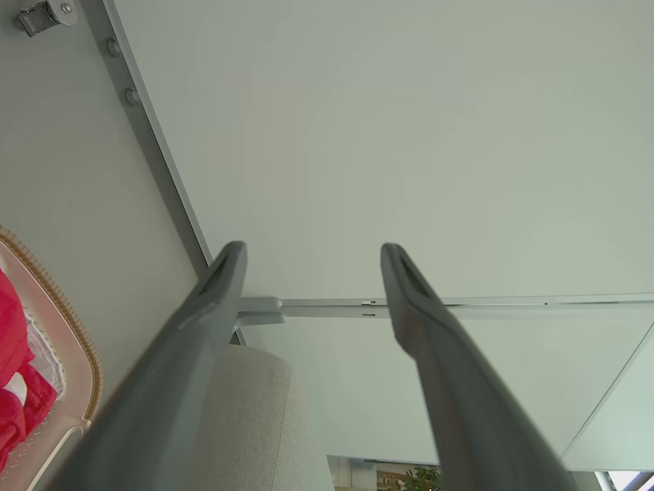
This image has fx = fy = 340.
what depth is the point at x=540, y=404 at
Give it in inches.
44.0 inches
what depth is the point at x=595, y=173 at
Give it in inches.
24.9 inches
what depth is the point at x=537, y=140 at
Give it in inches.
24.0 inches
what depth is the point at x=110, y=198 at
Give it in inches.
24.1 inches
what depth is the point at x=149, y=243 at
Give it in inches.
28.5 inches
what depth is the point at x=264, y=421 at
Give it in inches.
23.4 inches
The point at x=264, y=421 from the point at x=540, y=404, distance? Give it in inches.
38.7 inches
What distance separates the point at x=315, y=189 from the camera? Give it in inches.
28.1 inches
